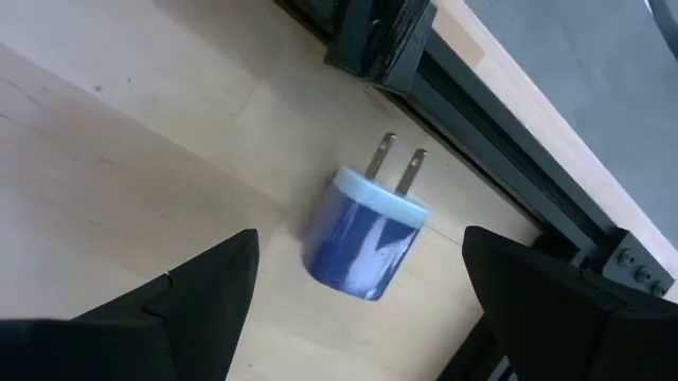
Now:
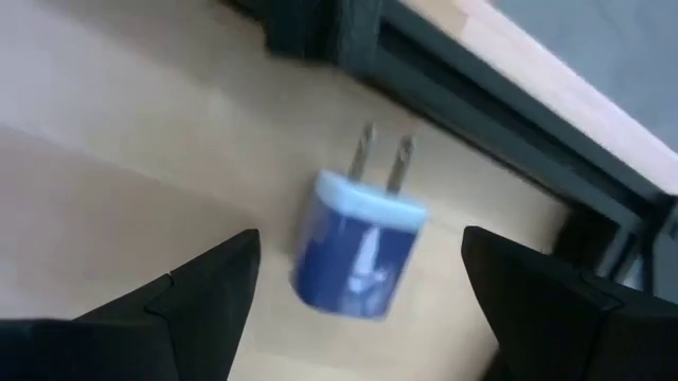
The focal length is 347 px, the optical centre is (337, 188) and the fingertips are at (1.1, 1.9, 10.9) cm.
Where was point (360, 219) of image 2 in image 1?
[371, 209]
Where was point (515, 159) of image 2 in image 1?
[504, 180]
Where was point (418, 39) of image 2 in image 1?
[448, 70]
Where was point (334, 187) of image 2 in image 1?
[352, 178]
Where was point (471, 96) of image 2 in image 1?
[481, 123]
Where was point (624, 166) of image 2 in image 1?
[590, 200]
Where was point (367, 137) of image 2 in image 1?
[386, 142]
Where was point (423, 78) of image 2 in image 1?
[445, 102]
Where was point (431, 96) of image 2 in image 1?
[449, 118]
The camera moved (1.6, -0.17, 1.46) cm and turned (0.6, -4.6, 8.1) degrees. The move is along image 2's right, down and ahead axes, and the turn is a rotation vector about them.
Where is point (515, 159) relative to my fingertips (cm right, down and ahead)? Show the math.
In image 1: (504, 180)
Lens distortion: small
Without the rotation = (504, 180) rotated by (-0.6, 4.6, -8.1) degrees = (537, 157)
Shift in x = 537 − 515 = 22 px
Pixels from centre = 537 − 337 = 200 px
Depth = (focal length × move right − pixels from centre × move ahead) ÷ shift = (347 × 1.6 − 200 × 1.46) ÷ 22 = (555.2 − 292) ÷ 22 = 263.2 ÷ 22 = 12.0 cm
Right of the camera = (x − centre x) × depth ÷ focal length = (515 − 337) × 12.0 ÷ 347 = 6.2 cm
Down from the camera = (y − centre y) × depth ÷ focal length = (159 − 188) × 12.0 ÷ 347 = -1.0 cm
Offset = (right, down, depth) − fingertips = (6.2, -1.0, 12.0) − (1.1, 1.9, 10.9) = (5.1, -2.9, 1.1) cm
Would closing now pinch that exact spot? no
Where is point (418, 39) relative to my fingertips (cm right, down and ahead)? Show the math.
In image 1: (448, 70)
Lens distortion: small
Without the rotation = (448, 70) rotated by (-0.6, 4.6, -8.1) degrees = (461, 54)
Shift in x = 461 − 418 = 43 px
Pixels from centre = 461 − 337 = 124 px
Depth = (focal length × move right − pixels from centre × move ahead) ÷ shift = (347 × 1.6 − 124 × 1.46) ÷ 43 = (555.2 − 181.04) ÷ 43 = 374.16 ÷ 43 = 8.7 cm
Right of the camera = (x − centre x) × depth ÷ focal length = (418 − 337) × 8.7 ÷ 347 = 2.0 cm
Down from the camera = (y − centre y) × depth ÷ focal length = (39 − 188) × 8.7 ÷ 347 = -3.7 cm
Offset = (right, down, depth) − fingertips = (2.0, -3.7, 8.7) − (1.1, 1.9, 10.9) = (0.9, -5.6, -2.2) cm
Would closing now pinch that exact spot? no
